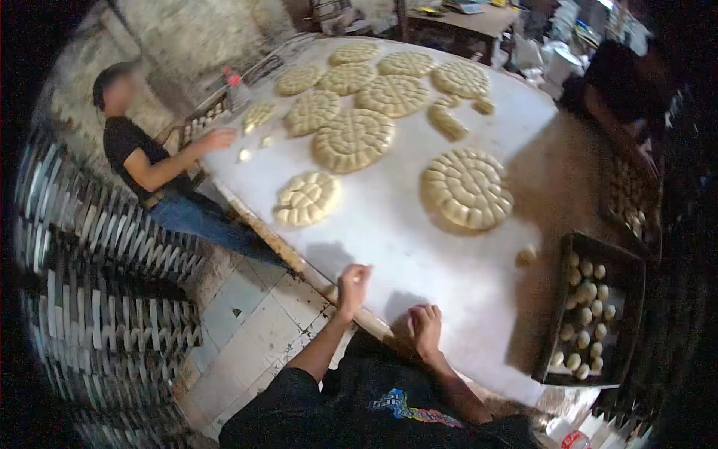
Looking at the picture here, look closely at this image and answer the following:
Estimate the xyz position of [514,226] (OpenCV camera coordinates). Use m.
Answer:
(0.393, -0.009, 0.511)

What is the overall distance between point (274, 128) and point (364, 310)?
0.790 metres

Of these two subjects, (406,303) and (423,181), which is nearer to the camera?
(406,303)

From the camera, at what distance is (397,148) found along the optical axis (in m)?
0.679

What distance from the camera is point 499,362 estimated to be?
1.427 ft

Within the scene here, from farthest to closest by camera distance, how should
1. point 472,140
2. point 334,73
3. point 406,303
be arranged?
point 334,73 → point 472,140 → point 406,303

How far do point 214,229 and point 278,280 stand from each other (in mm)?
787

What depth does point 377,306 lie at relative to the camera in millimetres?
579

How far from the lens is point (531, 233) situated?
1.609 ft

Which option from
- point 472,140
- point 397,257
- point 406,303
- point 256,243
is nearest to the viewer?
point 406,303

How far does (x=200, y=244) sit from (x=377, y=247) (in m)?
1.951

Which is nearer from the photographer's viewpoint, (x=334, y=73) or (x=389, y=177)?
(x=389, y=177)

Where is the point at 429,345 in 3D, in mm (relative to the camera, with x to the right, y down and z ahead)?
(140, 251, 442)

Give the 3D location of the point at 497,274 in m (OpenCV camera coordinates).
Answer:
(0.327, 0.111, 0.494)

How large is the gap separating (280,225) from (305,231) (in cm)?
8.9

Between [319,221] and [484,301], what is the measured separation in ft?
1.627

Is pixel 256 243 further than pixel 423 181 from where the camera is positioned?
Yes

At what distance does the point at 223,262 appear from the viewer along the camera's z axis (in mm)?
1762

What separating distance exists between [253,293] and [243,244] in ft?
1.362

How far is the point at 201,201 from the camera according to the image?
1580 millimetres

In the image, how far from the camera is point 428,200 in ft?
1.929

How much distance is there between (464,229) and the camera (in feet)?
1.776

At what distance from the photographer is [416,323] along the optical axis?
1.568 ft
